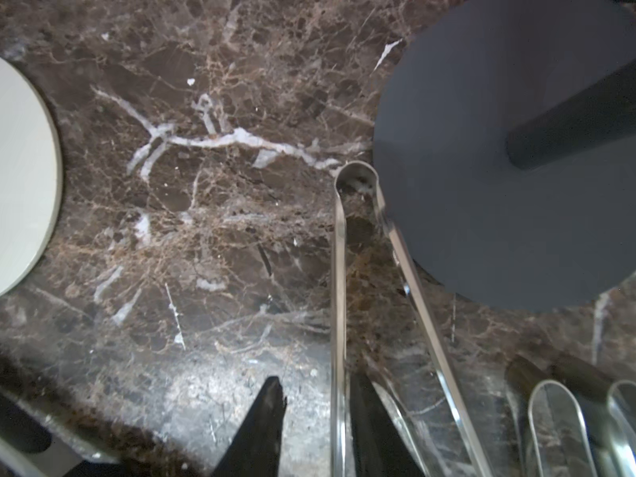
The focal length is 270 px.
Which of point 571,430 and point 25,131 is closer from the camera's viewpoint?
point 571,430

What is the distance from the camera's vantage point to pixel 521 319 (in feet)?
0.419

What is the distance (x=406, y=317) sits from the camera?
132mm

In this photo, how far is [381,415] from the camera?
2.87 inches

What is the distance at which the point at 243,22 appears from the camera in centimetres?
13.7

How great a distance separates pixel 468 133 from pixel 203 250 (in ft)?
0.464

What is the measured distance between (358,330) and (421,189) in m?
0.071

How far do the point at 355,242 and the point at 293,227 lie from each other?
3.2cm

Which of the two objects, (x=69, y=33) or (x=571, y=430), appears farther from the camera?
(x=69, y=33)

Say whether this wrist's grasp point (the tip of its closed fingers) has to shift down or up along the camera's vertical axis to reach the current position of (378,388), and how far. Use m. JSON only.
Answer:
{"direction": "down", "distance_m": 0.019}

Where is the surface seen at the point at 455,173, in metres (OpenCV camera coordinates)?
(0.065, -0.028, 0.126)

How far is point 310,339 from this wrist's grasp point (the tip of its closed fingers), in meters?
0.041

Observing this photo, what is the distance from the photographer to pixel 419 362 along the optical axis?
13.1 cm

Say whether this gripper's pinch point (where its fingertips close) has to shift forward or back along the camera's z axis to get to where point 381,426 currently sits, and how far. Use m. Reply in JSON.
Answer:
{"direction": "back", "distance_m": 0.026}

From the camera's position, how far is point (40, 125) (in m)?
0.142

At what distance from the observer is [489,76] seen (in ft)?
0.405

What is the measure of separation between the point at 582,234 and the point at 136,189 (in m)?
0.221

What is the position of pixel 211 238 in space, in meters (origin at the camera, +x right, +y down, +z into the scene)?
(-0.056, 0.000, 0.140)

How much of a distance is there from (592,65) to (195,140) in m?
0.191

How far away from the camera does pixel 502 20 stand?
123mm

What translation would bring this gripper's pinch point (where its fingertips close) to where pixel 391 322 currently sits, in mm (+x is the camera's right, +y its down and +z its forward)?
(37, -11, 37)

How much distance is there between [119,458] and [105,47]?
0.209 m

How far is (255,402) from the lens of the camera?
7.9 cm

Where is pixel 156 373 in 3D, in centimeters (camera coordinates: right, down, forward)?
(-8.7, 6.8, 14.3)
